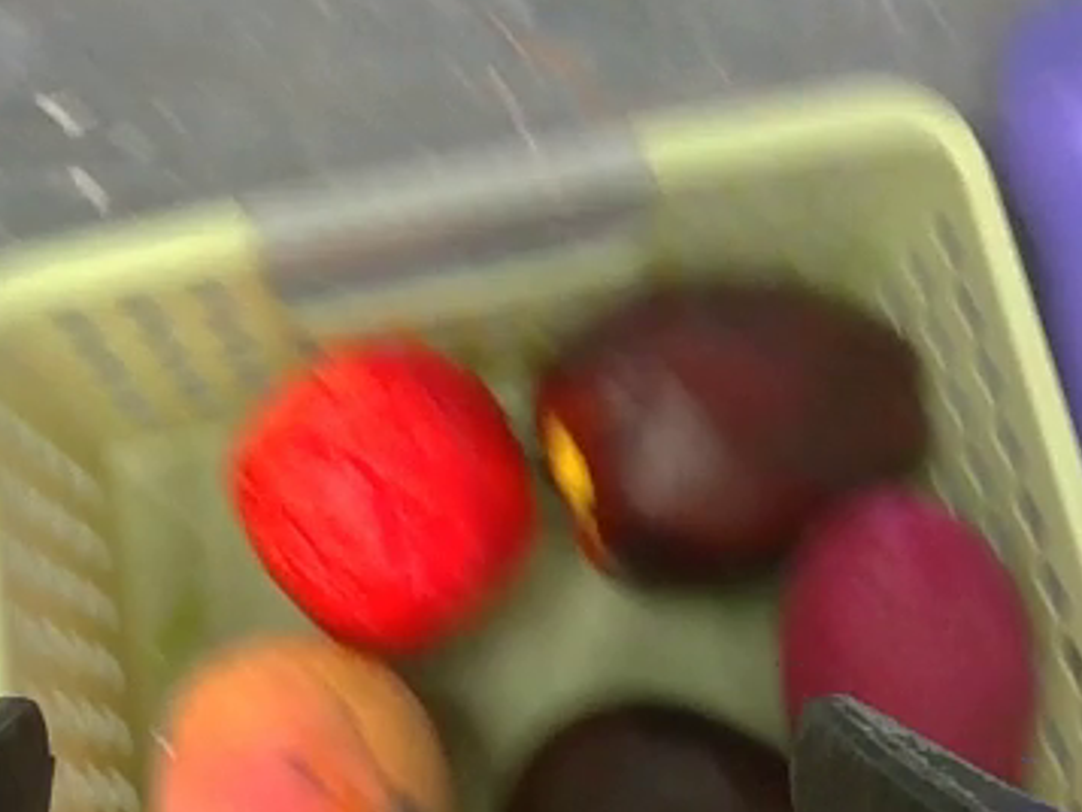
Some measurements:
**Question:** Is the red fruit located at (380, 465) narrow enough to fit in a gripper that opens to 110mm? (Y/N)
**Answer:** Y

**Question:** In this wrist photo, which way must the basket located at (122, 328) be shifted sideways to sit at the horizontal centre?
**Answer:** right

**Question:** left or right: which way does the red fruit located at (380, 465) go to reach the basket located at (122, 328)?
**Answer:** left

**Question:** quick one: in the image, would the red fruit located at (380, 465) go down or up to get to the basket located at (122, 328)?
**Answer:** up

